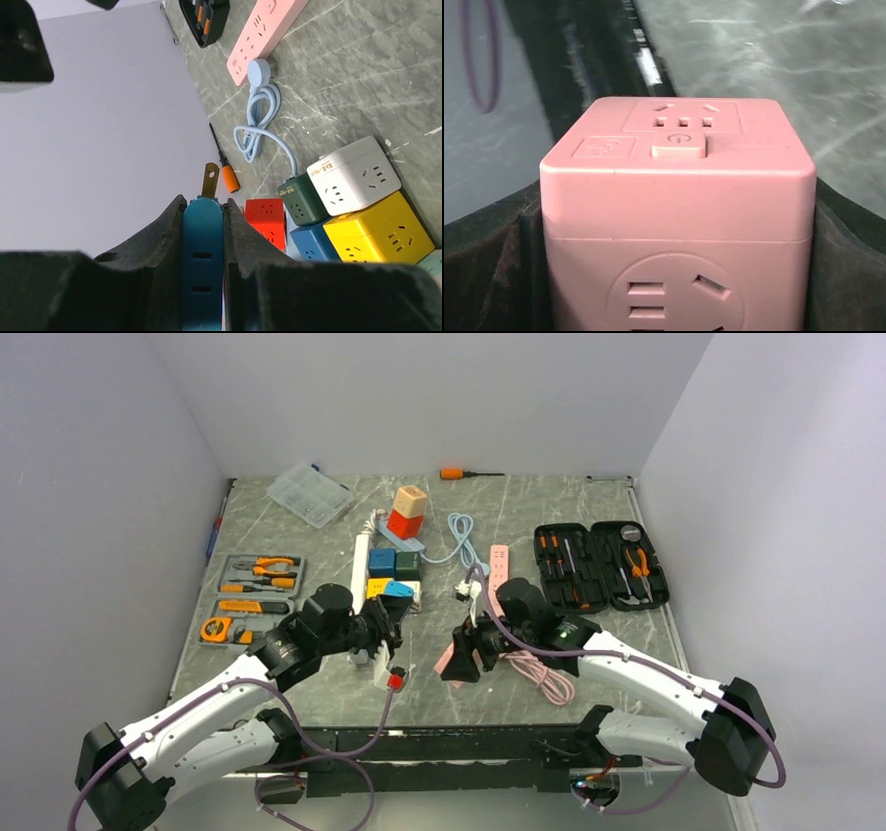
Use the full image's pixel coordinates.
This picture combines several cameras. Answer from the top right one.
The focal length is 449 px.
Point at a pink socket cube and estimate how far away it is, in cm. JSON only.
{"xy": [676, 161], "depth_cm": 9.1}
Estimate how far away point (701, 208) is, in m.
0.089
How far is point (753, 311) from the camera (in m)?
0.095
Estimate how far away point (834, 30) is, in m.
0.267
